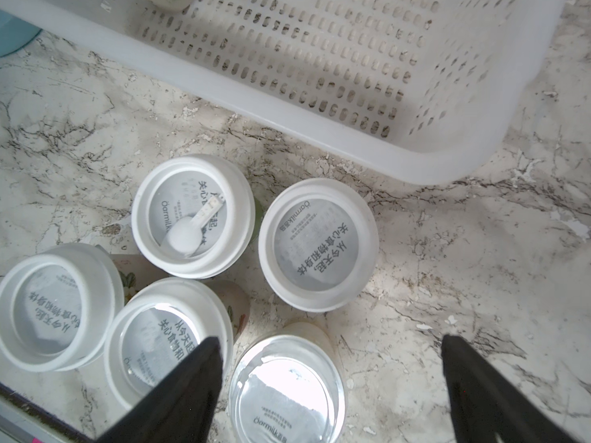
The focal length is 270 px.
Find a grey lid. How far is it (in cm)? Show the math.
Position in the image: (287, 391)
Opposite edges: (229, 389), (343, 389)
Size in the image = 343 − 229 = 114 px
True size ≈ 6.8 cm
Distance = focal length × true size / size in the image = 270 × 6.8 / 114 = 16.1 cm
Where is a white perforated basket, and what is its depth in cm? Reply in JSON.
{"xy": [386, 60], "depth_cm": 23.1}
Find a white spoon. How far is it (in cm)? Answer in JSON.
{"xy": [183, 239], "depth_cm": 16.0}
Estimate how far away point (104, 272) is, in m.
0.164
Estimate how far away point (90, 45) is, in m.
0.142
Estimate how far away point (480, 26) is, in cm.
16.5
